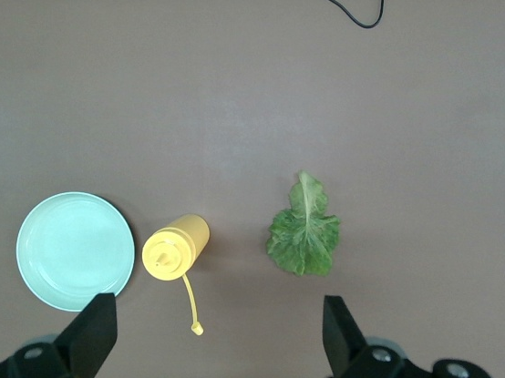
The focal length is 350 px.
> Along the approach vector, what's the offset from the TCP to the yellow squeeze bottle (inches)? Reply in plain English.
Close to 10.1 inches.
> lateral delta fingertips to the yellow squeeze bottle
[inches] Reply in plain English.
It's 3.0 inches left.
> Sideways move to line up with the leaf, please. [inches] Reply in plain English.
4.2 inches right, roughly.
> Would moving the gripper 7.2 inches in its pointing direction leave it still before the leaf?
yes
